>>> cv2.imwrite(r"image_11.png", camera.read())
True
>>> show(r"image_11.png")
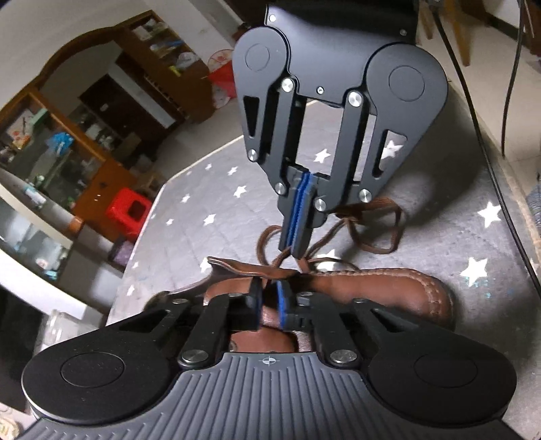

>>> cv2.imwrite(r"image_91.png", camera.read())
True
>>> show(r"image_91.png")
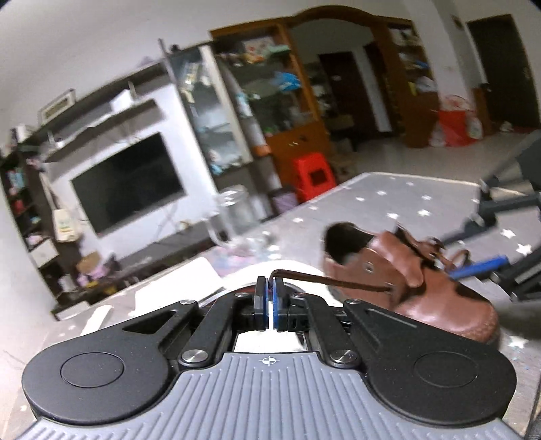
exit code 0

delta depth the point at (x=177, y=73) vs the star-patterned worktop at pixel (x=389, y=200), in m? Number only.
1.21

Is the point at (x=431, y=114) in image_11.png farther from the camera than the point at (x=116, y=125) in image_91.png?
no

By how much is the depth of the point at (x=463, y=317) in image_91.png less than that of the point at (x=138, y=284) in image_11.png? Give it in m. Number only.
0.24

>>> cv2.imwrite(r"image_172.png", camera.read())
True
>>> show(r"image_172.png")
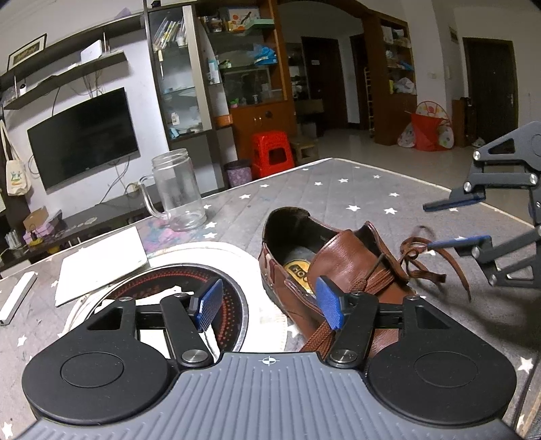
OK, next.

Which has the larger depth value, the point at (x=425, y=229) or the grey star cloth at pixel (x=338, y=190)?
grey star cloth at pixel (x=338, y=190)

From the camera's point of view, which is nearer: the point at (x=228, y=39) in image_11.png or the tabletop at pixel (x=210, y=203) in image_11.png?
tabletop at pixel (x=210, y=203) in image_11.png

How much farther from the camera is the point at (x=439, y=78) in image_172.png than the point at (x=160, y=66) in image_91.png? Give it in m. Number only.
0.95

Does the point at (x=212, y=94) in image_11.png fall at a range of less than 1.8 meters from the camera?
no

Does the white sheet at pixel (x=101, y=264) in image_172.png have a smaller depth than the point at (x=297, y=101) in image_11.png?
no

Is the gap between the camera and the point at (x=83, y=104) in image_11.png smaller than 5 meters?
yes

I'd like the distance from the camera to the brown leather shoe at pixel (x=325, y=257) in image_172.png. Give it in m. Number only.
0.19

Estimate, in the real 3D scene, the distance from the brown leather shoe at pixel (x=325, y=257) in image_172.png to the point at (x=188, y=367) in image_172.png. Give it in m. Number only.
0.15

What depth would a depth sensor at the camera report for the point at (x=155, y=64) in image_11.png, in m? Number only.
2.75

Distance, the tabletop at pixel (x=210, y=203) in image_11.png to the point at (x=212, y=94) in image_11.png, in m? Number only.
3.66

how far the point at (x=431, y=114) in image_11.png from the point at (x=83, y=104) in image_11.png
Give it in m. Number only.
4.91

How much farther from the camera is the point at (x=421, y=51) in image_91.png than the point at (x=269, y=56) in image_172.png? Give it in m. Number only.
0.56

